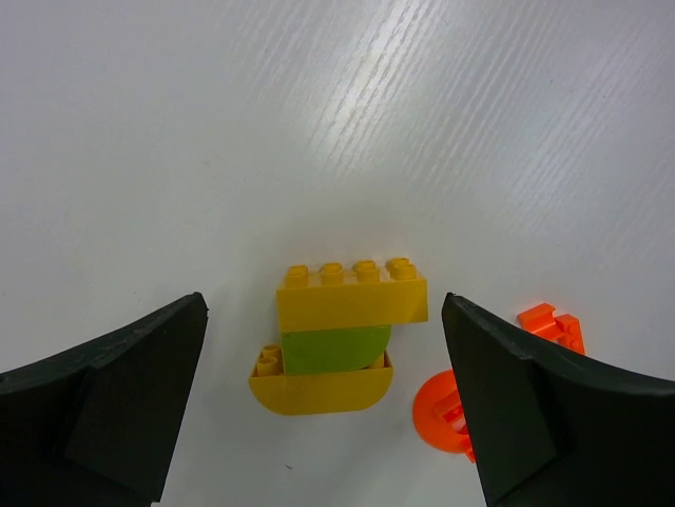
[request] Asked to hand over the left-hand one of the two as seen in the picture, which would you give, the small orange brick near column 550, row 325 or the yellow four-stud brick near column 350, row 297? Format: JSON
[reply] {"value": "the yellow four-stud brick"}
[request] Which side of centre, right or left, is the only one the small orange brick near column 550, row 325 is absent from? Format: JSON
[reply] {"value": "left"}
